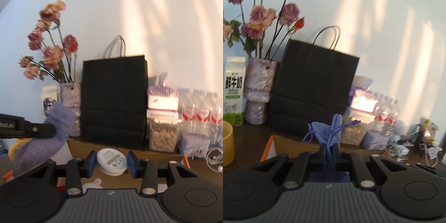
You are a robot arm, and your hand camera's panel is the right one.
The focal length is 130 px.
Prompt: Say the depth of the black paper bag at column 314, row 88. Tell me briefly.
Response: The black paper bag at column 314, row 88 sits about 43.2 centimeters away.

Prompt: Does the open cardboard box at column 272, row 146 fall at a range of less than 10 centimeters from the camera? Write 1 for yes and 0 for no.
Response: 0

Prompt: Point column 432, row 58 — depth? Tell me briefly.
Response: Point column 432, row 58 sits about 61.0 centimeters away.

